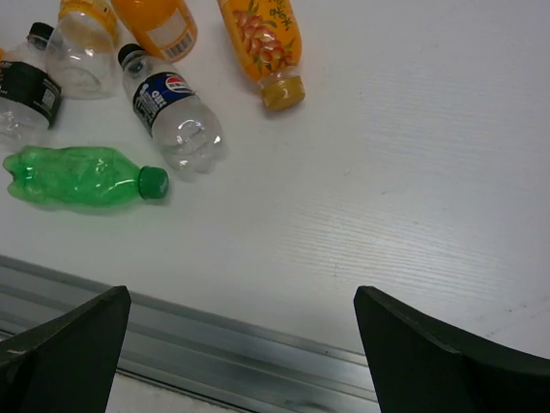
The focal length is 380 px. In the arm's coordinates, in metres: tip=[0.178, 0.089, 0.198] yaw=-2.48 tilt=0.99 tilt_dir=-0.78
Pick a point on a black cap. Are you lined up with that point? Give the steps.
Black cap: at (40, 29)
Where the gripper would land if lowered straight down: (289, 289)
Offset right in the image ≈ -0.252 m
Offset up in the image ≈ 0.276 m
Image right, in the arm's axes = (cos(yaw), sin(yaw)) = (cos(-2.48), sin(-2.48)) = (-0.789, -0.614)
Image up, in the arm's axes = (-sin(yaw), cos(yaw)) = (0.614, -0.789)
Move = offset right × image right + offset up × image up = -0.252 × (-0.789, -0.614) + 0.276 × (0.614, -0.789) = (0.368, -0.063) m
Goal = tip + move = (0.178, 0.089) + (0.368, -0.063) = (0.546, 0.026) m
Distance to move = √(0.368² + (-0.063)²) = 0.373 m
Lined up (within 0.02 m)? 0.373 ≥ 0.02, so no
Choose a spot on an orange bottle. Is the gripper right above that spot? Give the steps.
Orange bottle: at (263, 29)
Where the gripper would land if lowered straight down: (289, 289)
Offset right in the image ≈ -0.009 m
Offset up in the image ≈ 0.219 m
Image right, in the arm's axes = (cos(yaw), sin(yaw)) = (cos(-2.48), sin(-2.48)) = (-0.789, -0.614)
Image up, in the arm's axes = (-sin(yaw), cos(yaw)) = (0.614, -0.789)
Move = offset right × image right + offset up × image up = -0.009 × (-0.789, -0.614) + 0.219 × (0.614, -0.789) = (0.142, -0.167) m
Goal = tip + move = (0.178, 0.089) + (0.142, -0.167) = (0.320, -0.078) m
Distance to move = √(0.142² + (-0.167)²) = 0.219 m
Lined up (within 0.02 m)? 0.219 ≥ 0.02, so no
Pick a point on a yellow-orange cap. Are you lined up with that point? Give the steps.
Yellow-orange cap: at (286, 92)
Where the gripper would land if lowered straight down: (289, 289)
Offset right in the image ≈ 0.006 m
Offset up in the image ≈ 0.174 m
Image right, in the arm's axes = (cos(yaw), sin(yaw)) = (cos(-2.48), sin(-2.48)) = (-0.789, -0.614)
Image up, in the arm's axes = (-sin(yaw), cos(yaw)) = (0.614, -0.789)
Move = offset right × image right + offset up × image up = 0.006 × (-0.789, -0.614) + 0.174 × (0.614, -0.789) = (0.102, -0.141) m
Goal = tip + move = (0.178, 0.089) + (0.102, -0.141) = (0.280, -0.052) m
Distance to move = √(0.102² + (-0.141)²) = 0.174 m
Lined up (within 0.02 m)? 0.174 ≥ 0.02, so no
